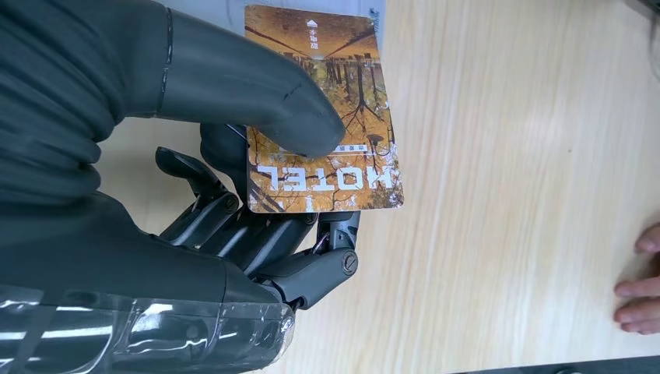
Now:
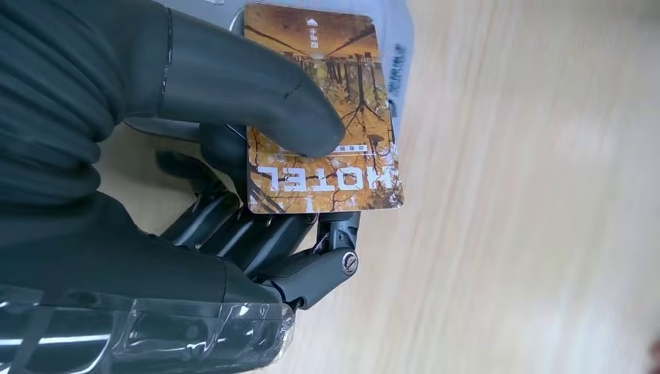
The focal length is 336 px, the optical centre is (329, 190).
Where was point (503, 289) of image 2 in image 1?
[466, 229]
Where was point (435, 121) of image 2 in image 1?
[395, 89]
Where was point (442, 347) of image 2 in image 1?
[421, 282]
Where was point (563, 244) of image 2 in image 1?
[509, 189]
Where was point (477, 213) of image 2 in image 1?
[437, 165]
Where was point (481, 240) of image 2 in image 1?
[443, 187]
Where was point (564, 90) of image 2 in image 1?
[494, 62]
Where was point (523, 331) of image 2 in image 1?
[485, 264]
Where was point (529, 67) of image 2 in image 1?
[465, 43]
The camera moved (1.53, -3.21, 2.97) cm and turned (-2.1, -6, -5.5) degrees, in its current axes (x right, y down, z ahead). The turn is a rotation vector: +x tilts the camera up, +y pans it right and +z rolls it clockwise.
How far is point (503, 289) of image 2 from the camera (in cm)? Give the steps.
In image 1: (466, 229)
Lens distortion: small
With the camera's turn undone = (466, 229) rotated by (2.1, 6, 5.5) degrees = (504, 233)
Parallax in y = 233 - 289 = -56 px
Pixels from centre = 233 - 190 = 43 px
Depth = (focal length * move down - pixels from centre * move ahead) / parallax = (336 * (-3.21) - 43 * 2.97) / (-56) = (-1078.56 - 127.71) / (-56) = -1206.27 / (-56) = 21.5 cm
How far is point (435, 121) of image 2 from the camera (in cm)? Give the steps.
In image 1: (395, 89)
Lens distortion: small
With the camera's turn undone = (395, 89) rotated by (2.1, 6, 5.5) degrees = (444, 81)
Parallax in y = 81 - 121 = -40 px
Pixels from centre = 81 - 190 = -109 px
Depth = (focal length * move down - pixels from centre * move ahead) / parallax = (336 * (-3.21) - (-109) * 2.97) / (-40) = (-1078.56 - (-323.73)) / (-40) = -754.83 / (-40) = 18.9 cm
